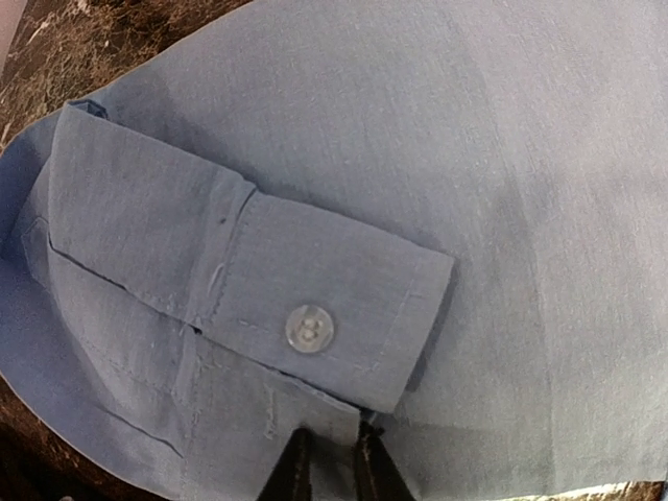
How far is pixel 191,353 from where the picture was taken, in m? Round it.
0.09 m

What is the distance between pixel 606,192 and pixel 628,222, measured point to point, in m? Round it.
0.01 m

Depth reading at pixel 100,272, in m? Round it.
0.10 m

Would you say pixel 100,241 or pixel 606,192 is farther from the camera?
Pixel 100,241

